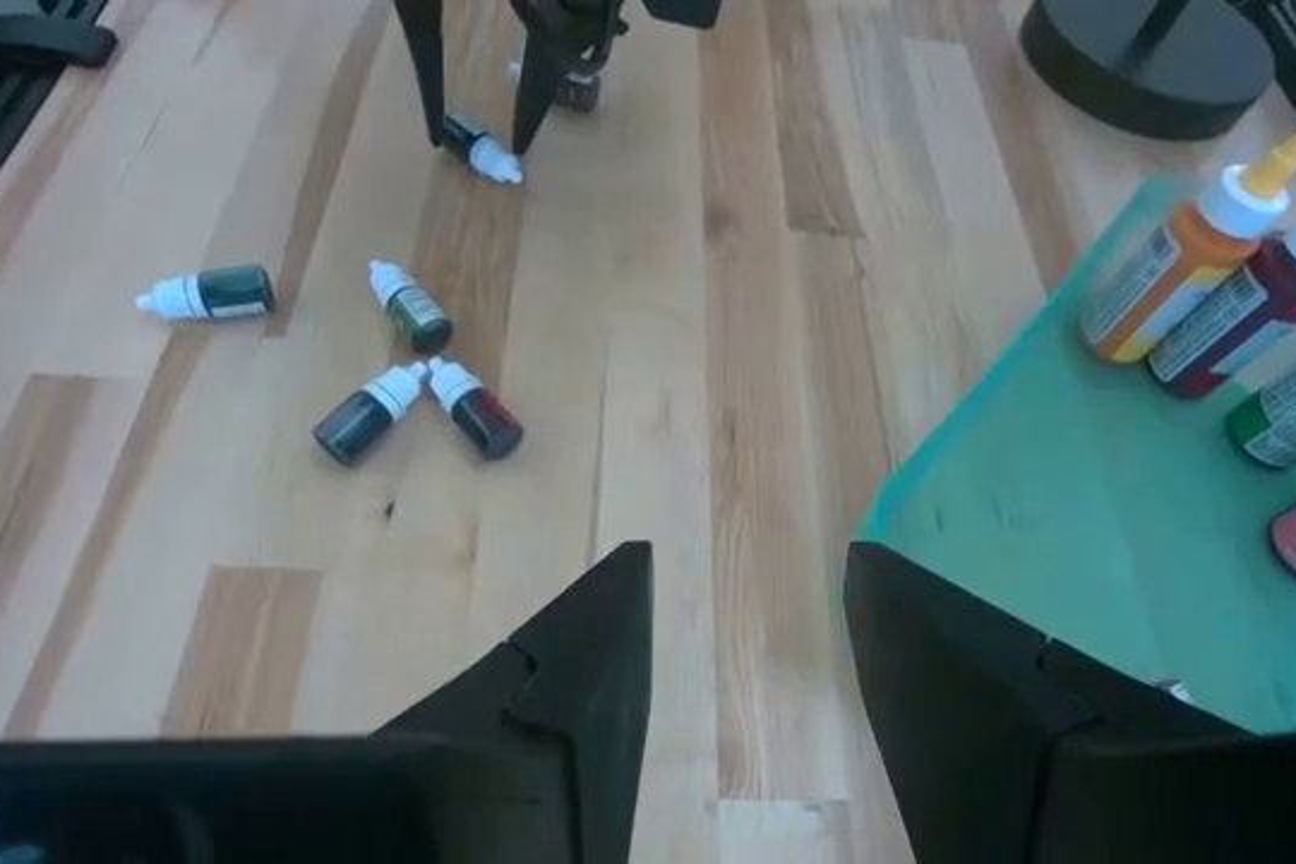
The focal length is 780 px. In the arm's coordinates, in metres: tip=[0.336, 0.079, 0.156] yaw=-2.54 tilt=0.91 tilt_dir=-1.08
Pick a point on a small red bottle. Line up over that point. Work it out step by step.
Small red bottle: pixel (1290, 279)
Where the gripper would land: (634, 762)
Offset right in the image: about 0.247 m
Offset up in the image: about 0.170 m
Image right, in the arm's axes = (cos(yaw), sin(yaw)) = (cos(-2.54), sin(-2.54)) = (-0.824, -0.566)
Image up, in the arm's axes = (-sin(yaw), cos(yaw)) = (0.566, -0.824)
Move = offset right * image right + offset up * image up = 0.247 * (-0.824, -0.566) + 0.170 * (0.566, -0.824) = (-0.107, -0.280) m
Goal = tip + move = (0.336, 0.079) + (-0.107, -0.280) = (0.229, -0.201) m
Length of the move = sqrt((-0.107)^2 + (-0.280)^2) = 0.300 m
Lined up already (within 0.02 m)? 0.300 >= 0.02, so no
